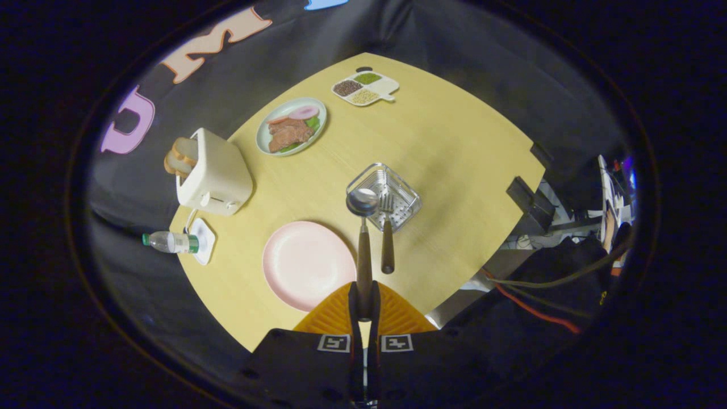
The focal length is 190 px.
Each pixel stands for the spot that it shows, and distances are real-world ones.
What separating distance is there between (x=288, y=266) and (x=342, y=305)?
28.5cm

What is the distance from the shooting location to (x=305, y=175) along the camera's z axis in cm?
38.0

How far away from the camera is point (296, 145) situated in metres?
0.373

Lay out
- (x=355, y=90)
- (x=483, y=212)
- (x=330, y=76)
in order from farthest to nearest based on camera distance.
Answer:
(x=330, y=76), (x=355, y=90), (x=483, y=212)

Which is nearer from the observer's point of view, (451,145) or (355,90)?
(451,145)

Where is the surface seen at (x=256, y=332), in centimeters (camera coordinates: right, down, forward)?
(-30.0, 36.9, 32.5)

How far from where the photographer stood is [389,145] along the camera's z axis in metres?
0.377

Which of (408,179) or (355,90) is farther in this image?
(355,90)

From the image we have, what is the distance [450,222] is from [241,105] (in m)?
0.741

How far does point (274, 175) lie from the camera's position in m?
0.385

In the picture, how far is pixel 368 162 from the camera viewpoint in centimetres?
37.3

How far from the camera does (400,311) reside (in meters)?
0.095

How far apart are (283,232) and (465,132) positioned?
0.480 m

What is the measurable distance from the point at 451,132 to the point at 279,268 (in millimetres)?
517

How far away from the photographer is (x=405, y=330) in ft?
0.246

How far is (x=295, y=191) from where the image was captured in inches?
14.76

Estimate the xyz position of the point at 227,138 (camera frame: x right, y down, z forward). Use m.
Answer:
(-0.517, -0.312, 0.484)

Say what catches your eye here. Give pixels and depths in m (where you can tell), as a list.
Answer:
- wire cutlery holder (385,195)
- spoon (363,238)
- pink plate (307,264): 0.339 m
- fork (388,238)
- round tabletop (454,148): 0.360 m
